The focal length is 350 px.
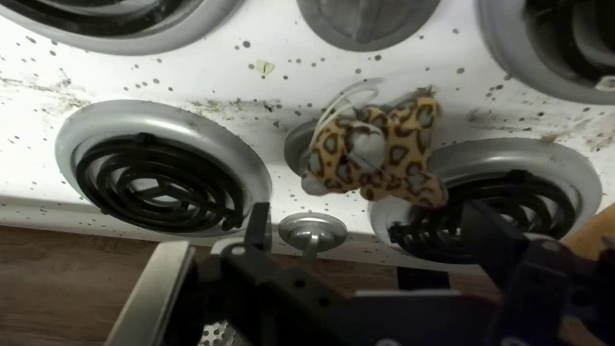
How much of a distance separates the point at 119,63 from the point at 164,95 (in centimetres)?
2.5

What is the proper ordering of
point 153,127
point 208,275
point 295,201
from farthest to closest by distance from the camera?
point 295,201, point 153,127, point 208,275

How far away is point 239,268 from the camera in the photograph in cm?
10.5

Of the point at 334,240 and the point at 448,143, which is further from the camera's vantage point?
the point at 334,240

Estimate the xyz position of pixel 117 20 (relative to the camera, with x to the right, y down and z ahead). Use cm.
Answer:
(-7.6, -6.2, 14.2)

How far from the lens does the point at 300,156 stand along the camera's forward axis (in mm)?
202

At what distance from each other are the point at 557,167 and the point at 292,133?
0.139m

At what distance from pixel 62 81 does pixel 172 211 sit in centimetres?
10.0

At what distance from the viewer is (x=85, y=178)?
21.3cm

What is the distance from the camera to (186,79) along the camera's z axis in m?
0.175

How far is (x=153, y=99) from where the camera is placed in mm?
186

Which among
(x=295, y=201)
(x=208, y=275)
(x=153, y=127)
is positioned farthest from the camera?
(x=295, y=201)

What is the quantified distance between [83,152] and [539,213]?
26.0 cm

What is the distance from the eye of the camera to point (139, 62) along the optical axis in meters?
0.169

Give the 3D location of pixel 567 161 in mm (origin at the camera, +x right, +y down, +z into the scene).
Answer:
(134, -7, 181)

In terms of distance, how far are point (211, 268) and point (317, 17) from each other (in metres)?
0.100

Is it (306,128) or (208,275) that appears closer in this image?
(208,275)

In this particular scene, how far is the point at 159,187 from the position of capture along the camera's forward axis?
0.731 ft

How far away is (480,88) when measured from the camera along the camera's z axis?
162 millimetres

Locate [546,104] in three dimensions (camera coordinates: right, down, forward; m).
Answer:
(0.111, -0.033, 0.164)

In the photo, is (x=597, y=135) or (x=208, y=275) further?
(x=597, y=135)

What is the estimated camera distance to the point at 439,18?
0.139 meters
